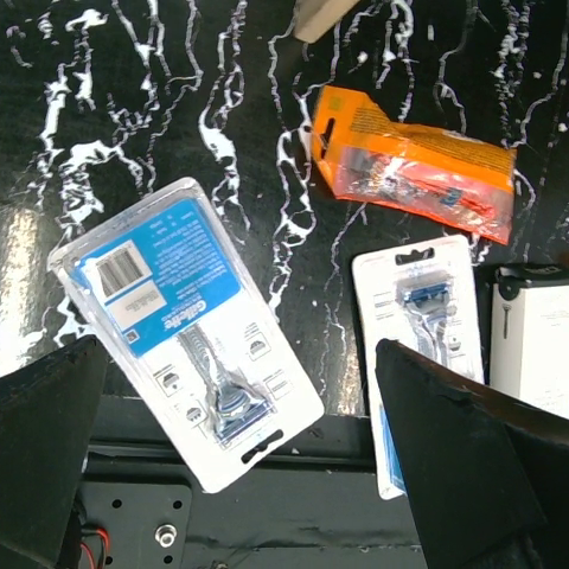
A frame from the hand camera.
Q1. If the photo is trimmed a little at a time from the top, which of the orange pouch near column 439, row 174 or the blister card near column 157, row 277 gets cut off first?
A1. the orange pouch

Q2. If you slide a sheet of paper down over the printed photo from its top edge, which of the blister card near column 157, row 277 or the orange pouch gets hidden first?
A2. the orange pouch

Q3. If a robot sorting these two by position mixed up its rule and ordered them left-to-right instead of right-to-left, which comes first, the blister card near column 157, row 277 or the orange pouch?
A3. the blister card

Q4. From the camera's angle, does the blister card near column 157, row 277 head right if it's pushed away from the orange pouch?
A4. no

